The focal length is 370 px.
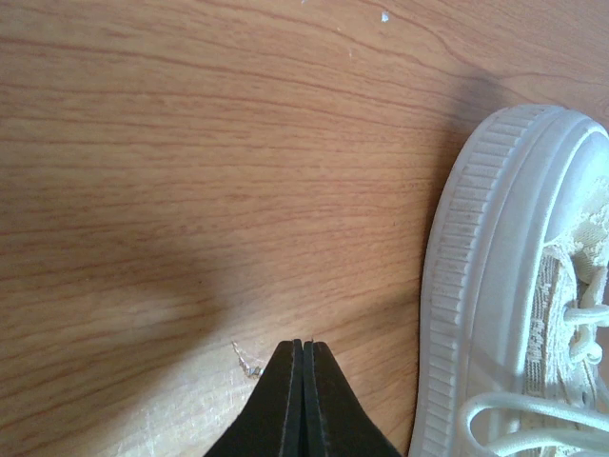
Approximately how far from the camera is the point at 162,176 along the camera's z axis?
3.72 inches

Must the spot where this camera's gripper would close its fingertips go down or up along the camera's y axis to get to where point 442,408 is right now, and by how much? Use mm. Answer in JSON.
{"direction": "down", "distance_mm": 39}

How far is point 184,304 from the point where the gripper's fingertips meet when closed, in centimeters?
3.5

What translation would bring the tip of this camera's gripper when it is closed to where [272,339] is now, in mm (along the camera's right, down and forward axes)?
(-10, 0, 22)

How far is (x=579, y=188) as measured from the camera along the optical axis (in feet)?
0.455

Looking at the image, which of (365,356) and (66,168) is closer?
(66,168)

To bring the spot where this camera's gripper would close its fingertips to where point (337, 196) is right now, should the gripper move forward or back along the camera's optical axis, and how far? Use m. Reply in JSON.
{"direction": "forward", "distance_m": 0.036}

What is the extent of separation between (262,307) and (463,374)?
0.289 feet

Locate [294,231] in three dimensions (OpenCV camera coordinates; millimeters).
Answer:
(-2, 0, 121)

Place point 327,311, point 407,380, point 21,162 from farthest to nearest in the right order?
point 407,380
point 327,311
point 21,162

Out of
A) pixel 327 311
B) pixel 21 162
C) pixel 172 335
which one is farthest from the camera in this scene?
pixel 327 311

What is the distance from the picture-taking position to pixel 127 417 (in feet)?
0.301

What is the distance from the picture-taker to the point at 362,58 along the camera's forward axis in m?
0.136

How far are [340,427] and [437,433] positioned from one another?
12.1cm

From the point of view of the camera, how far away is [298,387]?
7.2 cm

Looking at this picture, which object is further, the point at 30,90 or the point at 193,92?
the point at 193,92

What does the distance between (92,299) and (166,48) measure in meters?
0.064

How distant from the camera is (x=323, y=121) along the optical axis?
0.126m

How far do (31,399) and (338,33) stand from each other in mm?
136

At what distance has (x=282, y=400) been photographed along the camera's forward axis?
0.213 ft

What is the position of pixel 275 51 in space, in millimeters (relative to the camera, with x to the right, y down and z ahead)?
(-8, -55, 113)

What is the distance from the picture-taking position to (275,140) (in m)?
0.115

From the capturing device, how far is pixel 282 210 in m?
0.118

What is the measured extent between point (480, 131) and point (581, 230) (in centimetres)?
6.7

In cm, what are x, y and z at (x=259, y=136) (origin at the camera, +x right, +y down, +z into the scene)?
(-1.2, -2.8, 11.1)

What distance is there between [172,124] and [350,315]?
0.089 m

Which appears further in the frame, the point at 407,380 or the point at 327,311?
the point at 407,380
